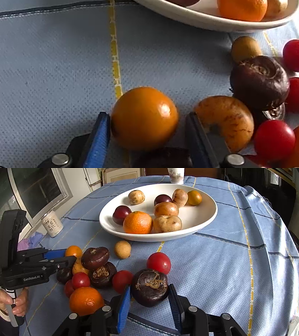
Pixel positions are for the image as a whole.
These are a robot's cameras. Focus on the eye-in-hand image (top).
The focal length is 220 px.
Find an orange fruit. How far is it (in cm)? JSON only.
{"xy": [144, 119], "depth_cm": 11.2}
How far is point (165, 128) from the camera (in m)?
0.11
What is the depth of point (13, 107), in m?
0.14
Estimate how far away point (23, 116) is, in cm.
13.4
